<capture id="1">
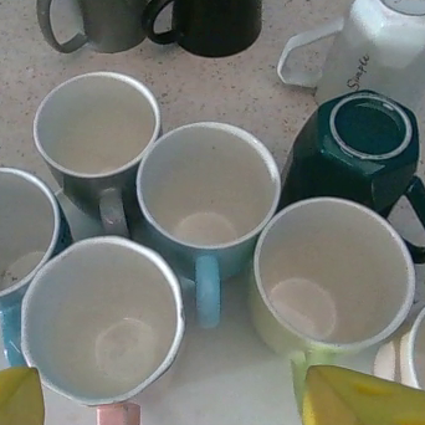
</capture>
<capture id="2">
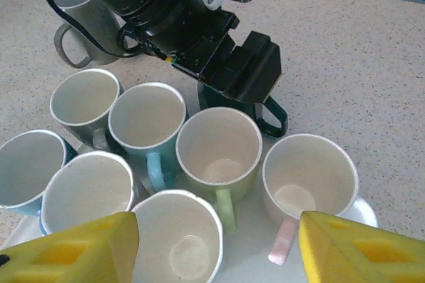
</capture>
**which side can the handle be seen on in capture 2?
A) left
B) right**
B)

